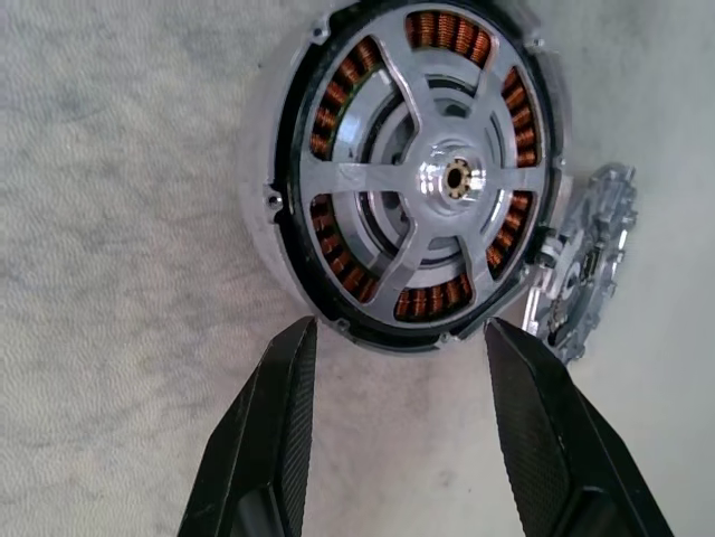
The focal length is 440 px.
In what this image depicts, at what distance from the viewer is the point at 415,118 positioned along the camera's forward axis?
0.10 metres

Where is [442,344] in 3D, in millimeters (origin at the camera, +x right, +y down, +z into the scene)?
(27, 22, 130)

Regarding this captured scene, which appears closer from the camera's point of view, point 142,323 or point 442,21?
point 442,21

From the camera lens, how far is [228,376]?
0.14 metres

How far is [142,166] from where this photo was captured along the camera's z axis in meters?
0.11

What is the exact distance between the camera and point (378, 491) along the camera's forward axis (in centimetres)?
18.1

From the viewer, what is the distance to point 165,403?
128 mm

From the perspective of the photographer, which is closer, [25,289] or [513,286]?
[25,289]

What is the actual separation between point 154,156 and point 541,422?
0.11 m

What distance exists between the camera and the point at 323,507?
0.17 meters

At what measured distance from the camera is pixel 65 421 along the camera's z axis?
115mm

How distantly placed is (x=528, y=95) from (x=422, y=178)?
4.0 centimetres

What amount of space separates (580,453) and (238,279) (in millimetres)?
96

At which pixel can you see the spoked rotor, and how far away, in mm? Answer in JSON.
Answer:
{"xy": [375, 178], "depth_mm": 96}

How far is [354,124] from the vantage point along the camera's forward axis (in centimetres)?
9.5

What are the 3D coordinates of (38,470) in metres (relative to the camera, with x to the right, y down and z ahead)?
(-0.082, 0.053, 0.114)

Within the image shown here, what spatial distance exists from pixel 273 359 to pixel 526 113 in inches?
3.50

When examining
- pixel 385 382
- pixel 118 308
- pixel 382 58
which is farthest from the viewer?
pixel 385 382
